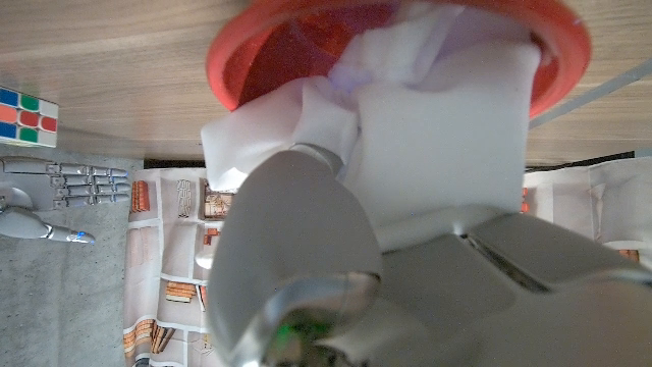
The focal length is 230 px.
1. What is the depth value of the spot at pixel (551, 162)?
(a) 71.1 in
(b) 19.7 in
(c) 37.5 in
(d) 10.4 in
b
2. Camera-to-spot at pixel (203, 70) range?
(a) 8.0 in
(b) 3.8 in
a
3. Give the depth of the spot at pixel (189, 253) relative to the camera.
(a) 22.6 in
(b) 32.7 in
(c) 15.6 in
b
